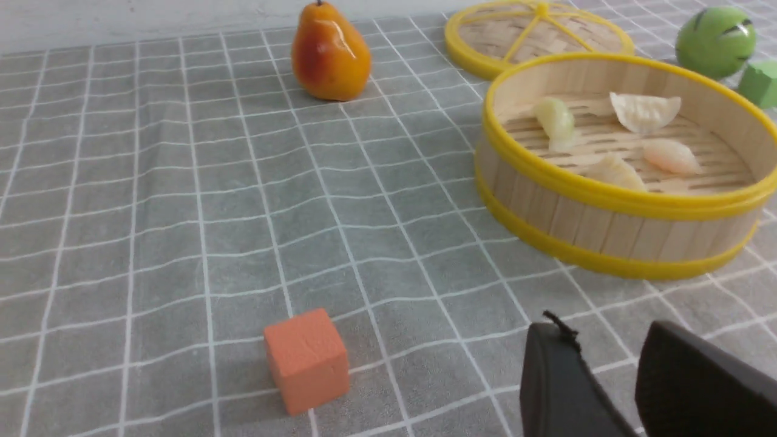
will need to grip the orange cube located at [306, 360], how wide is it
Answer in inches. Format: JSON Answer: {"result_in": 1.5}
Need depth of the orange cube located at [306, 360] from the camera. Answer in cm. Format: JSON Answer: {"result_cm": 27.6}
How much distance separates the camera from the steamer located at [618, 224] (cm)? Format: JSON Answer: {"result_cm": 35.4}
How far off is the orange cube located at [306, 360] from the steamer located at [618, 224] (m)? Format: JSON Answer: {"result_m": 0.215}
